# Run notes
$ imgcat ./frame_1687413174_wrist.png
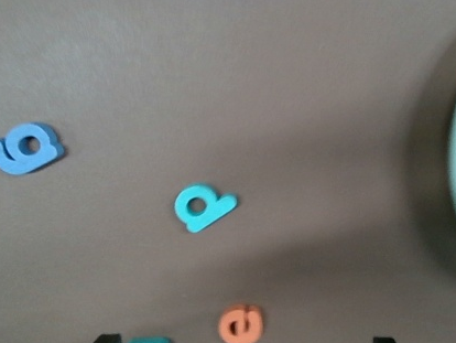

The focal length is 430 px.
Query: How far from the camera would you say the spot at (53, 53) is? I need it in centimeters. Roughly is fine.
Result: 24
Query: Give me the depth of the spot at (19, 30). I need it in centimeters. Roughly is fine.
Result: 24
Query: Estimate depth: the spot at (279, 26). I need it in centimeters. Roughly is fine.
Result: 24
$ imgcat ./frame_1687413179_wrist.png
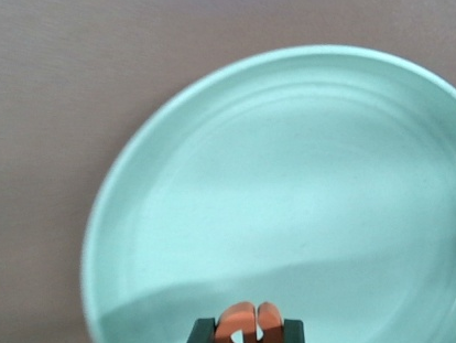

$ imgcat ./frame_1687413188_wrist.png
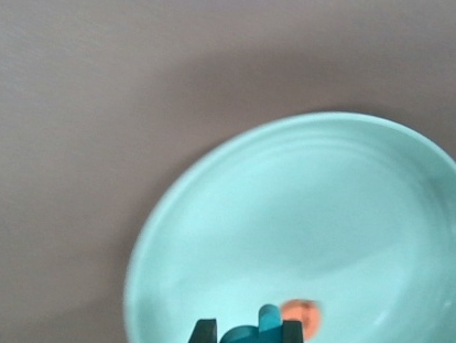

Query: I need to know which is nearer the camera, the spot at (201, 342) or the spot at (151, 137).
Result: spot at (201, 342)
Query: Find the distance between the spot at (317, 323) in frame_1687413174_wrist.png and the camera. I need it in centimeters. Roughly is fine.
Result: 26
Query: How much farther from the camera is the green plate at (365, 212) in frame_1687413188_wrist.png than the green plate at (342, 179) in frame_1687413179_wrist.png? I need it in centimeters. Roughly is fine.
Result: 4
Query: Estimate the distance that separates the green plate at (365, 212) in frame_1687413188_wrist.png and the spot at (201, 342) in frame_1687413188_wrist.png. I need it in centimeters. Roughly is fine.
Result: 13
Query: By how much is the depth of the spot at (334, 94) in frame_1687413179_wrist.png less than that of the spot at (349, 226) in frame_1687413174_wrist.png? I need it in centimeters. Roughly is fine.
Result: 7
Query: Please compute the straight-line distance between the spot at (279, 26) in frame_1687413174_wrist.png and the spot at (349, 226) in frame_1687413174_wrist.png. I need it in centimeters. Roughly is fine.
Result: 12
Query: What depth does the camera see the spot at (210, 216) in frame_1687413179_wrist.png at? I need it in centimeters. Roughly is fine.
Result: 20
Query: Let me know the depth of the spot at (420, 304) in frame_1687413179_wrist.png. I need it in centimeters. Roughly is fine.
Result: 21
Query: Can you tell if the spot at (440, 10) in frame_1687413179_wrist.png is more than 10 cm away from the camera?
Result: Yes
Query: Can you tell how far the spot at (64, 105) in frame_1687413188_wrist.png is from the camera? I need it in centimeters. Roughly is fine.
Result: 21
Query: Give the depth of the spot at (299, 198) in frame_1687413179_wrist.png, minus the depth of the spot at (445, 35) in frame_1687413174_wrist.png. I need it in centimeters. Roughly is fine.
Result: -3
